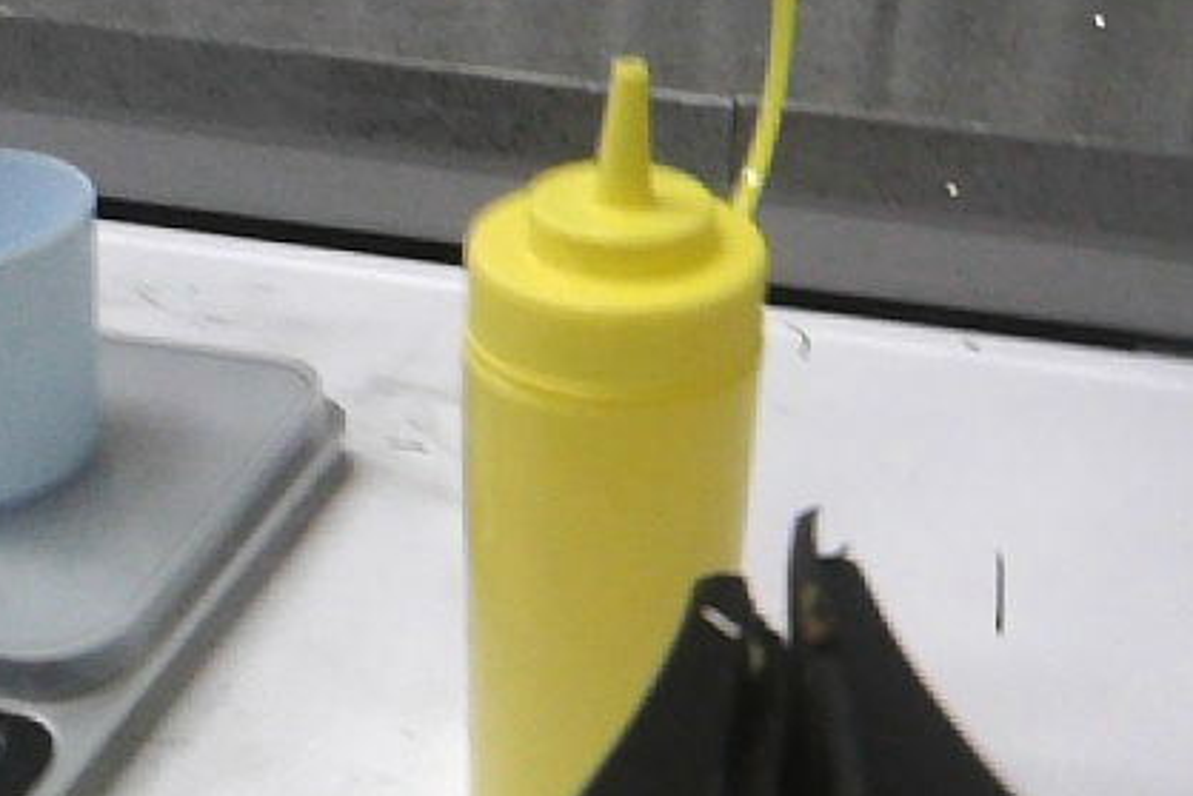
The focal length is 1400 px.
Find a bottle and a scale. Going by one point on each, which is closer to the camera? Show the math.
Bottle: at (615, 309), depth ~ 26.4 cm
Scale: at (32, 631), depth ~ 35.4 cm
Compare the depths: 26.4 < 35.4
Closer to the camera: bottle
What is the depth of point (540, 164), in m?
0.570
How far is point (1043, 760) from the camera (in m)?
0.385
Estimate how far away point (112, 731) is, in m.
0.351
